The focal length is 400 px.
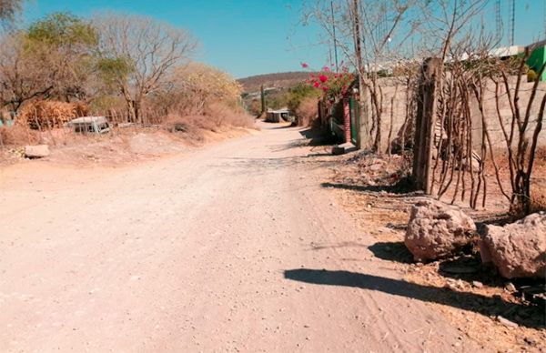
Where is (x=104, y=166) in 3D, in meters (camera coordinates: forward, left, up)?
(12.44, 5.23, 0.30)

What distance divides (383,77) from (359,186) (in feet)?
15.4

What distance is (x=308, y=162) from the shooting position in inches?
454

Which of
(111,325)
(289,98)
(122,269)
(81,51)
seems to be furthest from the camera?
(289,98)

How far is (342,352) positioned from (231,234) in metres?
2.81

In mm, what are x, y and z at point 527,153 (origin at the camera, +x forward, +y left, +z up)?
(8570, -5429, 495)

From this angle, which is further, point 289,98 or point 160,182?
point 289,98

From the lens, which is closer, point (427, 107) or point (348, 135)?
point (427, 107)

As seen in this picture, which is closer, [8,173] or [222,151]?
[8,173]

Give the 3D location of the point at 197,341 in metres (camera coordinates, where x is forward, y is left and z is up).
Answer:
(2.83, 0.53, -1.16)

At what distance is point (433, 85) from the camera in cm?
610

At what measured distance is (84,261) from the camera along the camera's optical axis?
4.49 m

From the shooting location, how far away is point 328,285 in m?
3.50

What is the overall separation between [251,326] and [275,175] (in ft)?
22.2

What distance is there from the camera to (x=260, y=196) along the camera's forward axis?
7262mm

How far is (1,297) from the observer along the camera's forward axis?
145 inches

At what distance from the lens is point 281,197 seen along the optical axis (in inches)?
279

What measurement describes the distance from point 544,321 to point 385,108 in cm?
834

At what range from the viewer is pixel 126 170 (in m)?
11.9

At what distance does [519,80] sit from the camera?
4219 mm

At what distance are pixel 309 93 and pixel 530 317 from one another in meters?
33.6

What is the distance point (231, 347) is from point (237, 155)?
12297mm

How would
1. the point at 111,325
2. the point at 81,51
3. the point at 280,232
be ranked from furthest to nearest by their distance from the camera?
the point at 81,51 → the point at 280,232 → the point at 111,325
